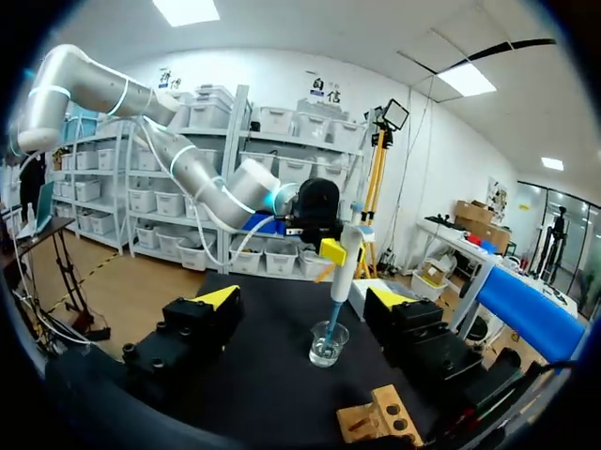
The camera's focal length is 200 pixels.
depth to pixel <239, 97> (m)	1.40
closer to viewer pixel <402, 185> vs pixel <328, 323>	pixel <328, 323>
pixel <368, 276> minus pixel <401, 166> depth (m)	-0.66
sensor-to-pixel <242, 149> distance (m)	1.83
